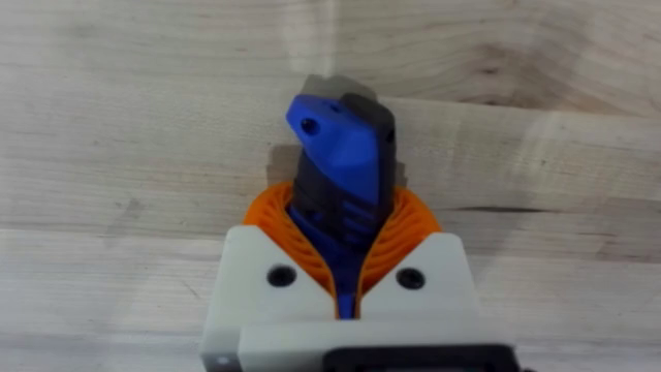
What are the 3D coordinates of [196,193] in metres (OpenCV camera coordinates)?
(-0.074, 0.007, 0.203)

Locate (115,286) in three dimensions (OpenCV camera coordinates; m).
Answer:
(-0.138, 0.067, 0.237)

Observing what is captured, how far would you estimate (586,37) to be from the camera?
16.7 cm

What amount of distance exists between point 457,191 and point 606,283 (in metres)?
0.136

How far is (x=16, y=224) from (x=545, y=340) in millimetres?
354

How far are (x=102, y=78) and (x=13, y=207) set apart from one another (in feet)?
0.321

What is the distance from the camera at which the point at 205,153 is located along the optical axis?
19.1 cm

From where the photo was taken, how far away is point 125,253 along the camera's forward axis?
8.78 inches

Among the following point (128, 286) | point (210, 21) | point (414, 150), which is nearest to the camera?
point (210, 21)

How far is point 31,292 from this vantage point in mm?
237

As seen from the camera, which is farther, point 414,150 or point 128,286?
point 128,286

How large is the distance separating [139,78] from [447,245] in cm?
15.0

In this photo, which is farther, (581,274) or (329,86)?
(581,274)

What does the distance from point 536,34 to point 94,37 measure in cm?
19.1

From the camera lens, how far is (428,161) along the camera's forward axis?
0.197 metres

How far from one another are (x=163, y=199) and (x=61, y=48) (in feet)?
0.274

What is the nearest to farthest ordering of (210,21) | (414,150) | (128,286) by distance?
(210,21)
(414,150)
(128,286)

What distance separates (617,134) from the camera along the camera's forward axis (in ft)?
0.632

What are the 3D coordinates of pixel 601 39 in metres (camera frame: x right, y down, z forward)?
(0.119, -0.063, 0.168)

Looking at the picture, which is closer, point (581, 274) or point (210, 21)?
point (210, 21)

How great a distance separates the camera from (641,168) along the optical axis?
0.204 meters

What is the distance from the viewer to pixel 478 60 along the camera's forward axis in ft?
0.561

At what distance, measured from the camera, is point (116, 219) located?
0.210m
